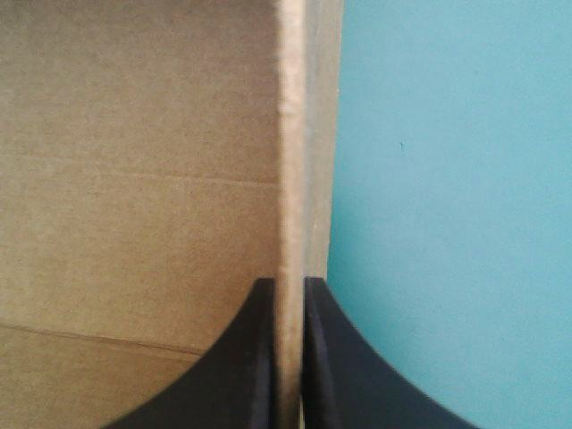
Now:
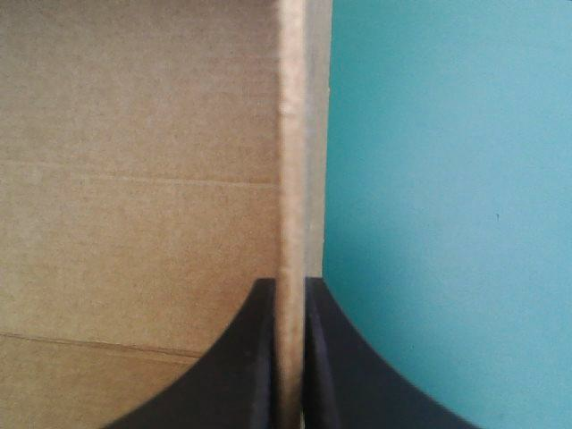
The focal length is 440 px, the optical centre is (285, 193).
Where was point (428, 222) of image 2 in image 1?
[341, 159]
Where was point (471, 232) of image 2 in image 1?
[380, 166]
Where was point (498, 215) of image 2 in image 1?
[403, 148]
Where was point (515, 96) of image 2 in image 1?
[414, 33]
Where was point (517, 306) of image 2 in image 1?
[423, 229]
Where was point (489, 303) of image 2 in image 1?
[398, 229]
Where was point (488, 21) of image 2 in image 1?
out of view
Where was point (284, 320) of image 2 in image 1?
moved
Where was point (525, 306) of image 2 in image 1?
[430, 228]
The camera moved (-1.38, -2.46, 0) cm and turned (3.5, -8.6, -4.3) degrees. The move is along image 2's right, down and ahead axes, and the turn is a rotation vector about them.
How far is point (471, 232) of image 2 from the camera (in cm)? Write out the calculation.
Match in image 1: (380, 166)
Lens distortion: small
With the camera's turn undone = (380, 166) rotated by (-3.5, 8.6, 4.3) degrees = (453, 202)
Shift in y = 202 - 232 = -30 px
Pixels from centre = 202 - 193 = 9 px
Depth = (focal length × move down - pixels from centre × move ahead) / shift = (440 × (-2.46) - 9 × 0) / (-30) = (-1082.4 - 0) / (-30) = -1082.4 / (-30) = 36.1 cm
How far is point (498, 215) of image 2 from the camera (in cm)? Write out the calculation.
Match in image 1: (403, 148)
Lens distortion: small
With the camera's turn undone = (403, 148) rotated by (-3.5, 8.6, 4.3) degrees = (479, 185)
Shift in y = 185 - 215 = -30 px
Pixels from centre = 185 - 193 = -8 px
Depth = (focal length × move down - pixels from centre × move ahead) / shift = (440 × (-2.46) - (-8) × 0) / (-30) = (-1082.4 - 0) / (-30) = -1082.4 / (-30) = 36.1 cm
